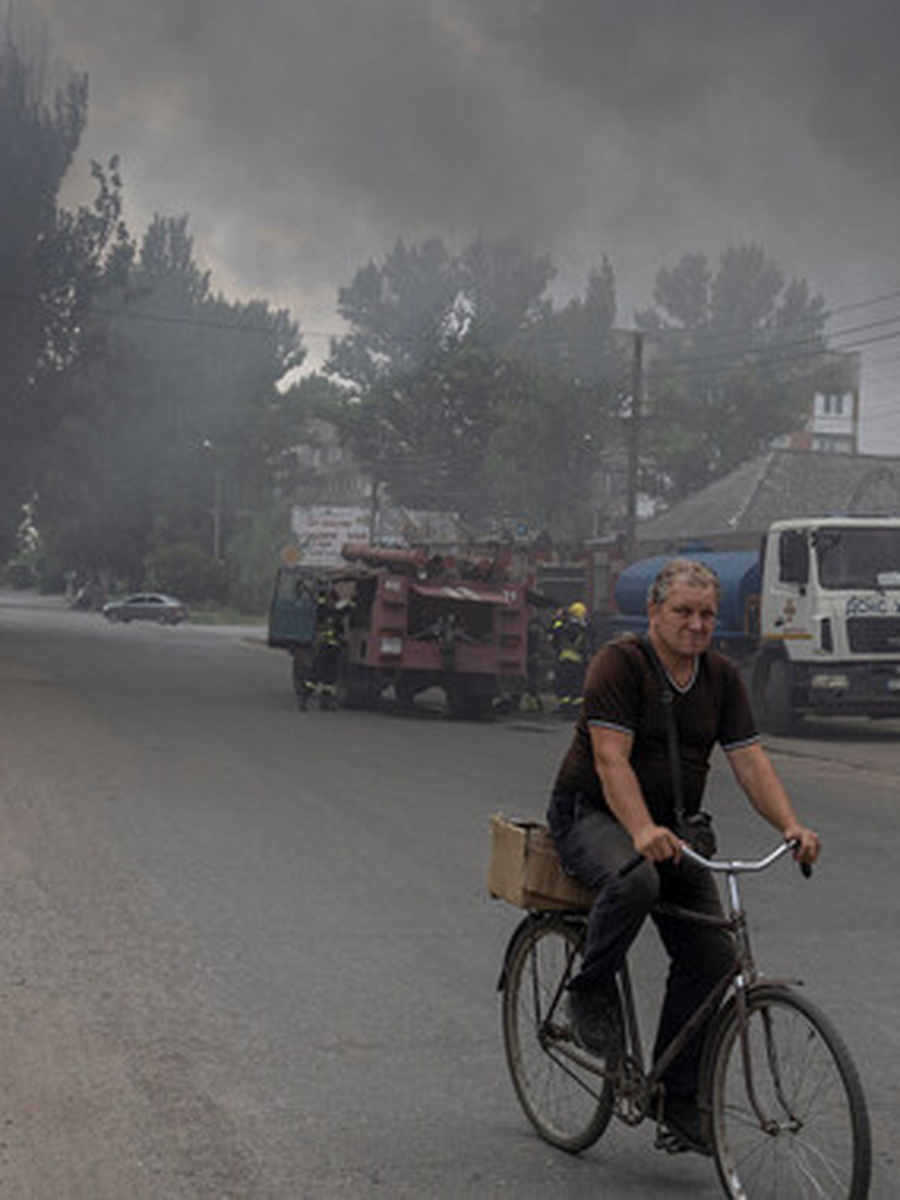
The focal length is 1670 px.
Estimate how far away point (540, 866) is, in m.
4.73
